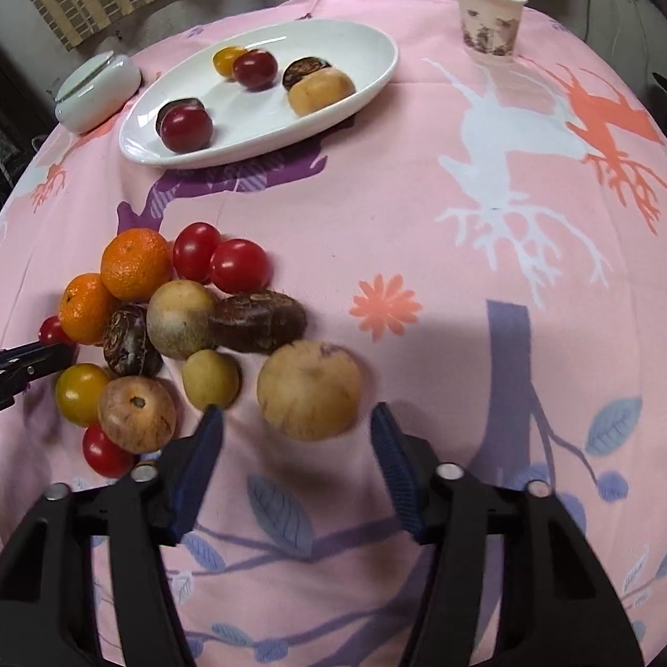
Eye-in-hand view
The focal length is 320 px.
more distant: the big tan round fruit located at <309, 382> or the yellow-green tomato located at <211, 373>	yellow-green tomato
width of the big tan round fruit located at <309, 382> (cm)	4
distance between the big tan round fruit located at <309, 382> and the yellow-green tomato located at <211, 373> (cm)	5
